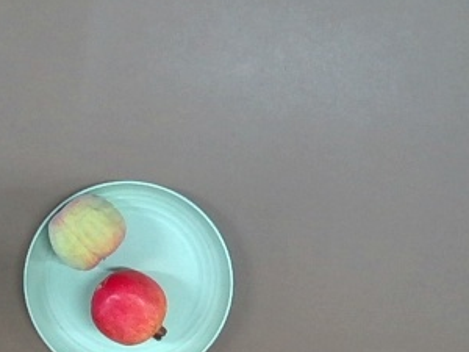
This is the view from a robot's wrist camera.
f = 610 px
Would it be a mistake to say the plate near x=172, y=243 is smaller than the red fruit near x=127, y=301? Yes
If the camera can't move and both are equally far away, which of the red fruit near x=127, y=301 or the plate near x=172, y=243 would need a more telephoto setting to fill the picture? The red fruit
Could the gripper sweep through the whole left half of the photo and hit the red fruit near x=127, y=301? Yes
